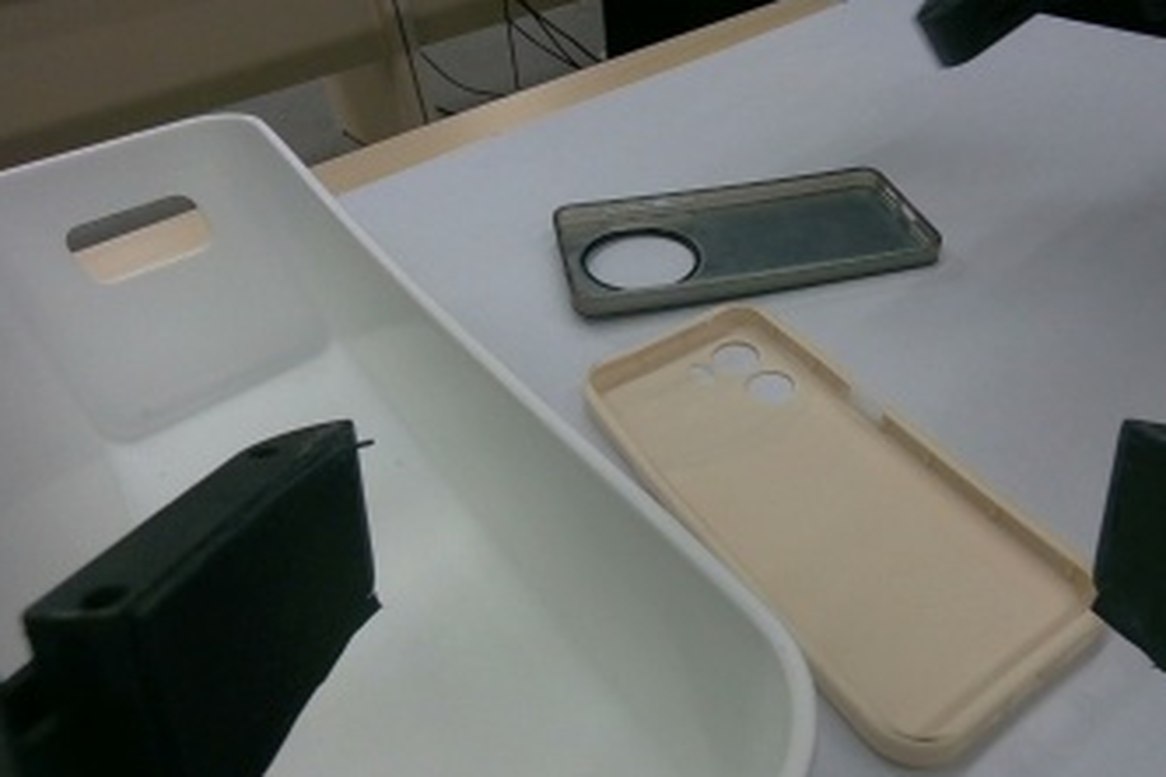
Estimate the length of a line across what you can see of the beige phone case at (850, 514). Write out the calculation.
Real span ≈ 16.8 cm
Edges: (686, 328), (1018, 704)
Span in pixels = √((1018 - 686)² + (704 - 328)²) = 502 px
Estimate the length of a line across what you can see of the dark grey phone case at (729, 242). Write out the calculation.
Real span ≈ 17.1 cm
Edges: (562, 264), (927, 217)
Span in pixels = √((927 - 562)² + (264 - 217)²) = 368 px
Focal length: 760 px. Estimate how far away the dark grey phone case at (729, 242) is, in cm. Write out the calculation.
Distance from the camera = focal length · real span / span in pixels = 760 · 17.1 / 368 = 35.3 cm
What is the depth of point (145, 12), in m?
1.330
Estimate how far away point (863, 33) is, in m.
0.558
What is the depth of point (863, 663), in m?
0.198
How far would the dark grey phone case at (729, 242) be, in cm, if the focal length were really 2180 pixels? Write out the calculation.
Distance from the camera = focal length · real span / span in pixels = 2180 · 17.1 / 368 = 101.3 cm
